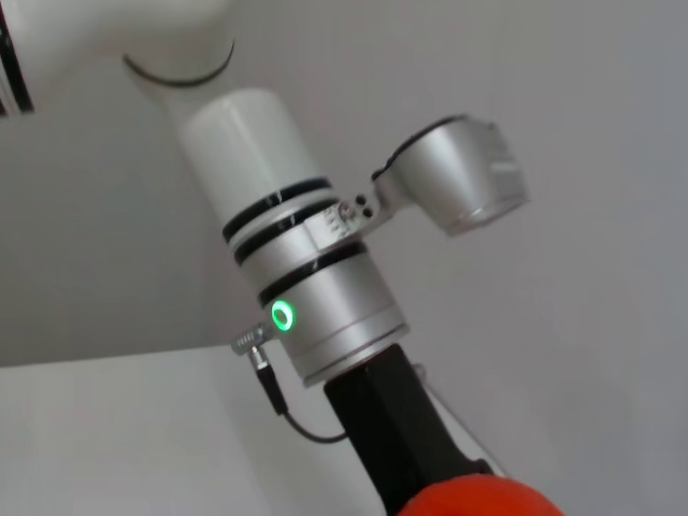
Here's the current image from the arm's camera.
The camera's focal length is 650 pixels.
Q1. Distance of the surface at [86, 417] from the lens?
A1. Roughly 63.9 cm from the viewpoint.

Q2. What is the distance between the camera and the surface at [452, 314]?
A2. Somewhere near 70.0 cm.

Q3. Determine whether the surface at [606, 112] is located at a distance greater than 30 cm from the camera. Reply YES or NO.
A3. YES.

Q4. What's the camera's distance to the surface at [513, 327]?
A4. It's 62.7 cm away.

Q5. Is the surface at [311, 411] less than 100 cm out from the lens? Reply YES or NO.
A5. YES.

